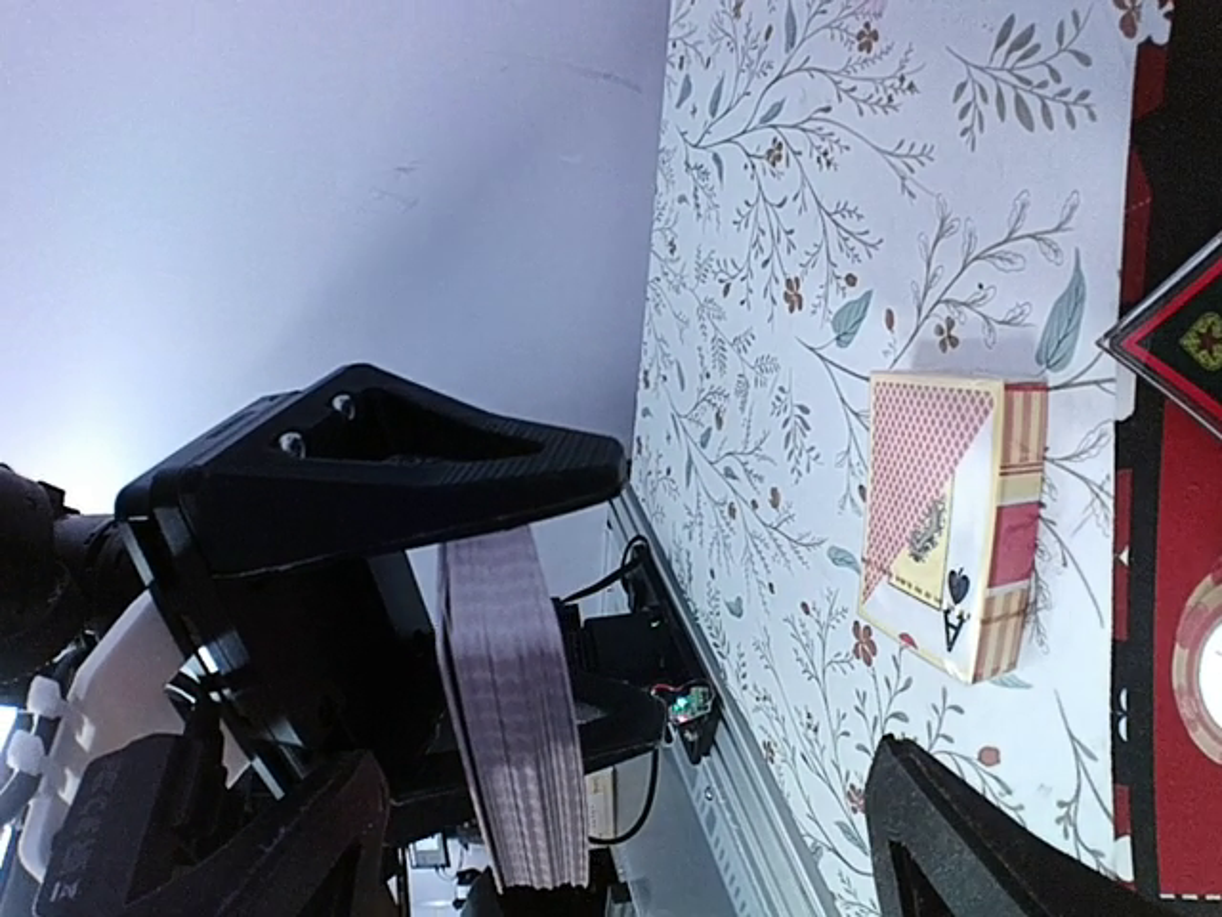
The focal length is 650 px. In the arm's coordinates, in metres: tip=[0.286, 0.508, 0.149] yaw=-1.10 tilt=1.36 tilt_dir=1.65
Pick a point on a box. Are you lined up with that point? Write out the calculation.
Box: pixel (957, 444)
Spot straight below the gripper: (623, 788)
Error right in the picture ~ -0.058 m (as if seen from straight overhead; perspective puts the point's pixel right of the landing spot)
Error up in the picture ~ 0.049 m
Picture right, in the arm's axes = (cos(yaw), sin(yaw)) = (cos(-1.10), sin(-1.10)) = (0.454, -0.891)
Picture up, in the arm's axes = (-sin(yaw), cos(yaw)) = (0.891, 0.454)
Move = error right * picture right + error up * picture up = -0.058 * (0.454, -0.891) + 0.049 * (0.891, 0.454) = (0.017, 0.074) m
Target = tip + move = (0.286, 0.508) + (0.017, 0.074) = (0.303, 0.582) m
Length of the move = sqrt(0.017**2 + 0.074**2) = 0.076 m
Lined up (within 0.02 m)? 0.076 >= 0.02, so no
